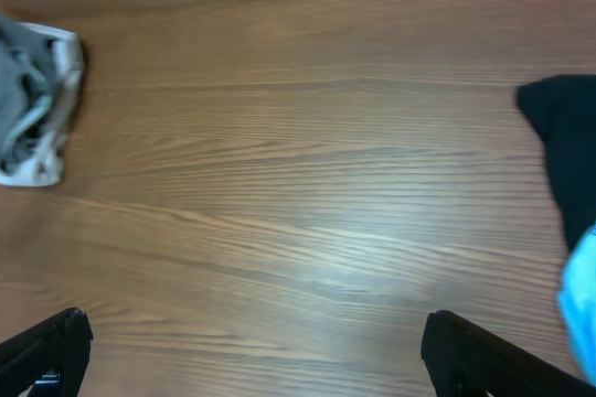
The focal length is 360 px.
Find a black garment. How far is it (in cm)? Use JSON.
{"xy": [564, 103], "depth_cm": 40.4}
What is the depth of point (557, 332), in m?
0.385
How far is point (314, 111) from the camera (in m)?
0.526
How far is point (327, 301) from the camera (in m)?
0.469
